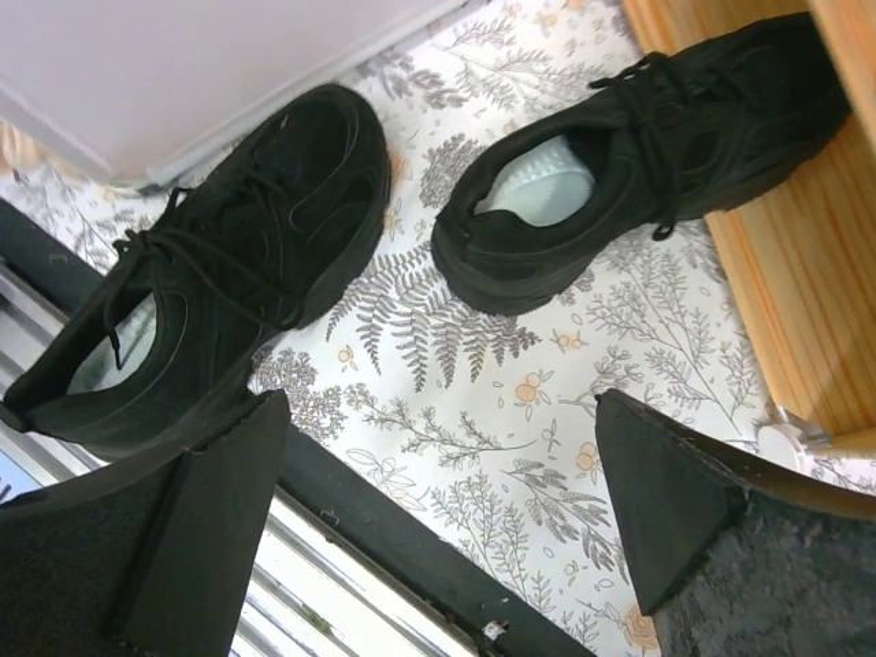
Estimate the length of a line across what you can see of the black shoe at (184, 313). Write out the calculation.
Real size: about 25.6 cm
Edge pixels: (59, 437), (378, 123)
Apparent size = sqrt((378 - 59)^2 + (437 - 123)^2) = 448 px
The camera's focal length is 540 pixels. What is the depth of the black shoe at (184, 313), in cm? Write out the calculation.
Depth = focal length * real size / apparent size = 540 * 25.6 / 448 = 30.9 cm
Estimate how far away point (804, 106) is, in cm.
29.3
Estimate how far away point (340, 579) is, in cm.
33.9
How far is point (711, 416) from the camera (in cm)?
34.7
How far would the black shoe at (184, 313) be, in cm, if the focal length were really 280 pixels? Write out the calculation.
Depth = focal length * real size / apparent size = 280 * 25.6 / 448 = 16.0 cm
